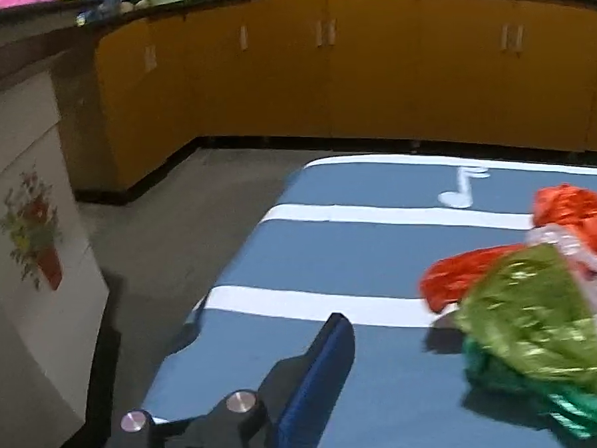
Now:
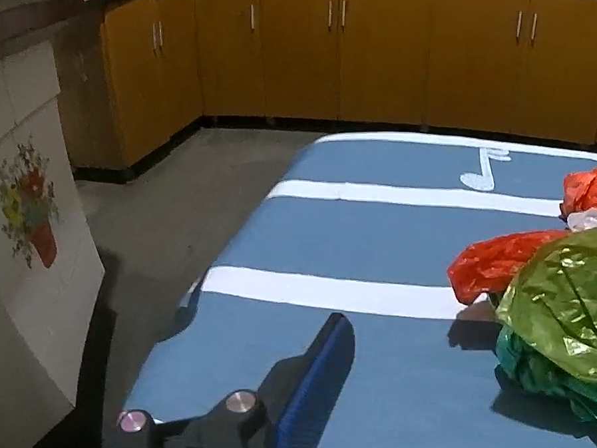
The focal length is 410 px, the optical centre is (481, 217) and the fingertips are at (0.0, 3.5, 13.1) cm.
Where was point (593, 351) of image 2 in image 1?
[545, 352]
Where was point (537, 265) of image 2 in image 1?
[492, 278]
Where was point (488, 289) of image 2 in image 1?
[454, 300]
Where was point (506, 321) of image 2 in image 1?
[466, 327]
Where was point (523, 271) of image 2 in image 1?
[480, 283]
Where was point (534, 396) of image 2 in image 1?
[497, 393]
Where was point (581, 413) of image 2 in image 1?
[538, 407]
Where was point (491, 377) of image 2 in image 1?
[460, 378]
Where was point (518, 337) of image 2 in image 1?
[478, 341]
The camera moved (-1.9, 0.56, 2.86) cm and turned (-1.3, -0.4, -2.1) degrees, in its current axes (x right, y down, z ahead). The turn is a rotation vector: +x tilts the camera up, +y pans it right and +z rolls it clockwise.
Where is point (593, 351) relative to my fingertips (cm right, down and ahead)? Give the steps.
Match in image 1: (545, 352)
Lens distortion: too large to triangulate
Estimated depth ≈ 17.0 cm
Right of the camera ≈ 4.9 cm
Down from the camera ≈ 5.9 cm
From the fingertips = (right, down, depth) − fingertips = (4.9, 5.9, 17.0) − (0.0, 3.5, 13.1) = (4.9, 2.4, 3.9) cm
Between the fingers? no
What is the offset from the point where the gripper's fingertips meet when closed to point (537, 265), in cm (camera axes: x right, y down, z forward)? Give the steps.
Match in image 1: (492, 278)
Lens distortion: small
Corrected for the turn = (492, 278) rotated by (1.3, 0.4, 2.1) degrees = (493, 269)
Shift in x = 493 − 537 = -44 px
Pixels from centre = 493 − 481 = 12 px
Depth = (focal length × move right − pixels from centre × move ahead) / shift = (410 × (-1.9) − 12 × 2.86) / (-44) = (-779 − 34.32) / (-44) = -813.32 / (-44) = 18.5 cm
Right of the camera = (x − centre x) × depth / focal length = (537 − 481) × 18.5 / 410 = 2.5 cm
Down from the camera = (y − centre y) × depth / focal length = (265 − 217) × 18.5 / 410 = 2.2 cm
From the fingertips = (right, down, depth) − fingertips = (2.5, 2.2, 18.5) − (0.0, 3.5, 13.1) = (2.5, -1.3, 5.4) cm
Between the fingers? no
